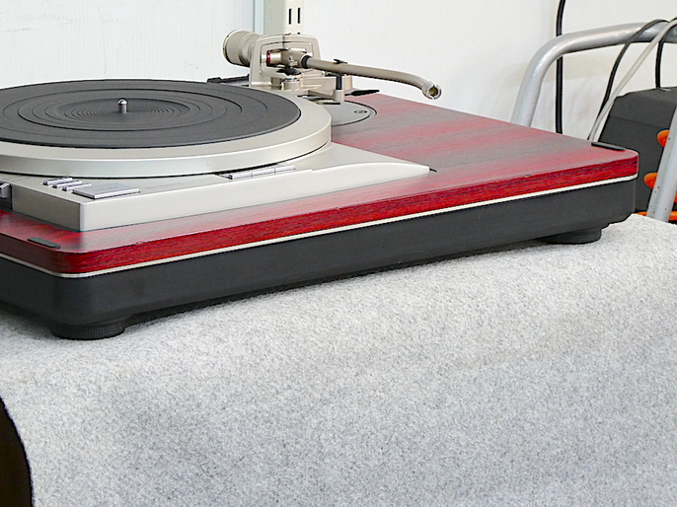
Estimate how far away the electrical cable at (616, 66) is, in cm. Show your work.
Opposite edges: (666, 19), (599, 111)
True size ≈ 11.5 cm
Size in the image = √((666 − 599)² + (111 − 19)²) = 114 px
Focal length ≈ 2690 px
Distance from the camera = focal length × true size ÷ size in the image = 2690 × 11.5 ÷ 114 = 271.4 cm
